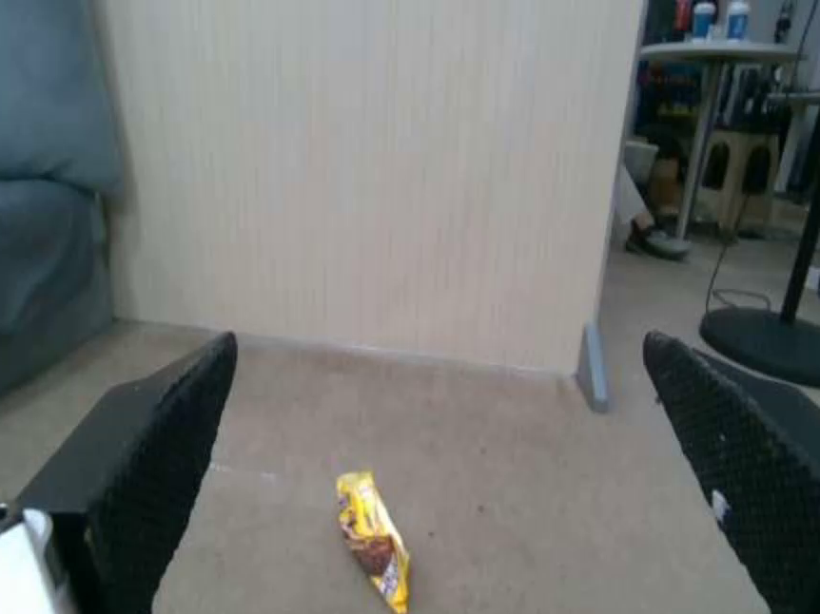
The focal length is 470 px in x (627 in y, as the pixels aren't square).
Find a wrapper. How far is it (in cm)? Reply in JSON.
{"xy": [375, 544], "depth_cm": 64.3}
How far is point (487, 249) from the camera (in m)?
1.096
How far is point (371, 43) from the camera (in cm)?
97.9
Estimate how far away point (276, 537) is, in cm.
68.3
